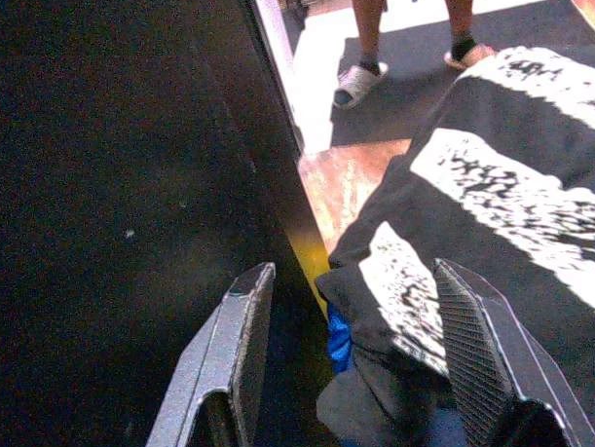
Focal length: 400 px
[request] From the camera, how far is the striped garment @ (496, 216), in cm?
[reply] approximately 18.7 centimetres
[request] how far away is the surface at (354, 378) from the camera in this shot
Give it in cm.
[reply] approximately 24.7 centimetres
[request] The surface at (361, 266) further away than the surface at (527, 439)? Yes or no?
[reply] yes
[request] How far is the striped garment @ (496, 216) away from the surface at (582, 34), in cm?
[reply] approximately 137.3 centimetres
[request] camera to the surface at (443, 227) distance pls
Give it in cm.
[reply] approximately 21.1 centimetres
